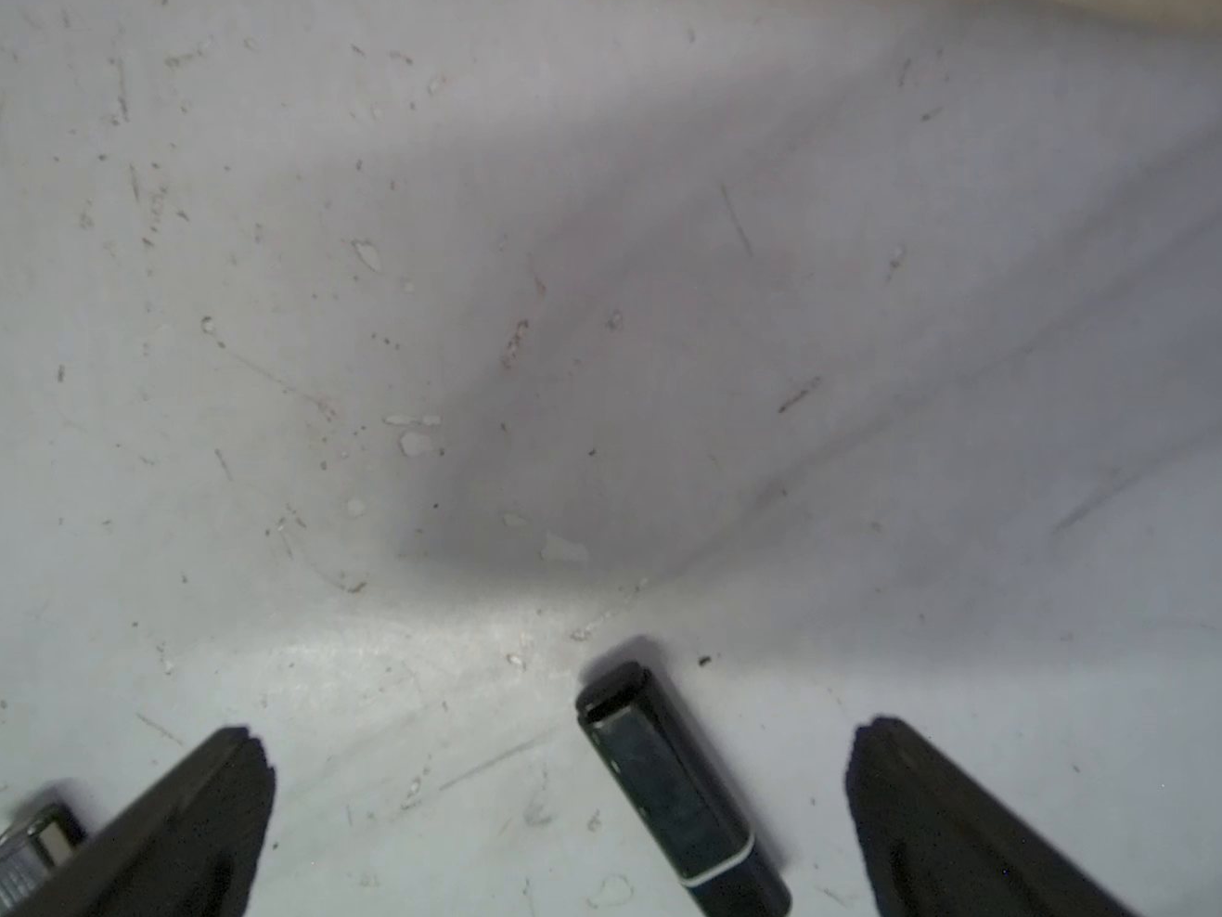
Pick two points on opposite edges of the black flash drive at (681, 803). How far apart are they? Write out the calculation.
True size ≈ 1.6 cm
Opposite edges: (647, 826), (718, 781)
Size in pixels = sqrt((718 - 647)^2 + (826 - 781)^2) = 84 px
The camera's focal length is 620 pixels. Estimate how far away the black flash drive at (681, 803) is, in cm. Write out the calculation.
Distance = focal length * true size / size in pixels = 620 * 1.6 / 84 = 11.8 cm
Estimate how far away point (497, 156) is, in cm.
11.7
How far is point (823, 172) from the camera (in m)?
0.11
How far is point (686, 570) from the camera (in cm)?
12.5
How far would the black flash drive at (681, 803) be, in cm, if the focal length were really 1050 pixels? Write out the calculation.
Distance = focal length * true size / size in pixels = 1050 * 1.6 / 84 = 20.0 cm
